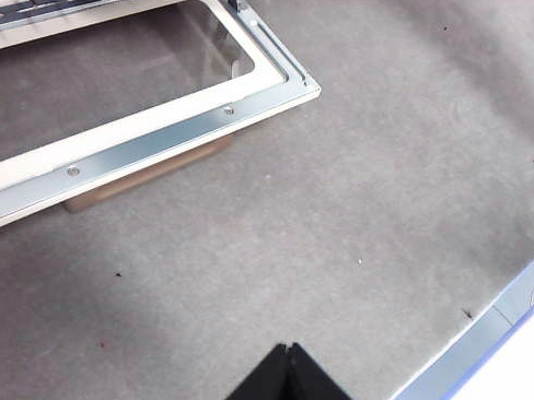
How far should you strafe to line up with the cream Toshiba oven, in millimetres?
left: 179
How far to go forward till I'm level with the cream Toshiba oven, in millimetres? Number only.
311
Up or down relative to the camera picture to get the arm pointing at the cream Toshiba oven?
up
